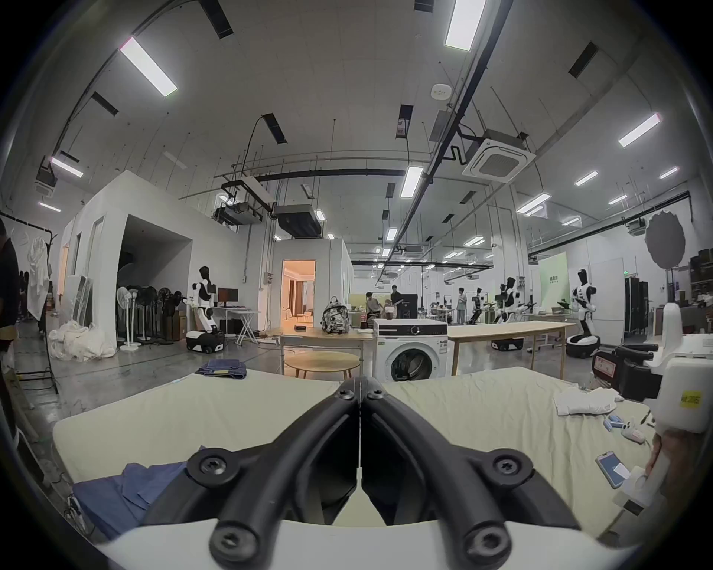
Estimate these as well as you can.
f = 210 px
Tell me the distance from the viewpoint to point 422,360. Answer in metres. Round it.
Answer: Roughly 1.64 metres from the viewpoint.
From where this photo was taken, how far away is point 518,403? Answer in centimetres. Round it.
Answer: It's about 64 centimetres away.
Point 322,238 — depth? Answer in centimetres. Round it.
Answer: Estimated at 706 centimetres.
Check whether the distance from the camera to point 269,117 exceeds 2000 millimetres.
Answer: yes
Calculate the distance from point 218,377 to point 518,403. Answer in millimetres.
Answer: ~1435 millimetres
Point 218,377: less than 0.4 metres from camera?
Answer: no
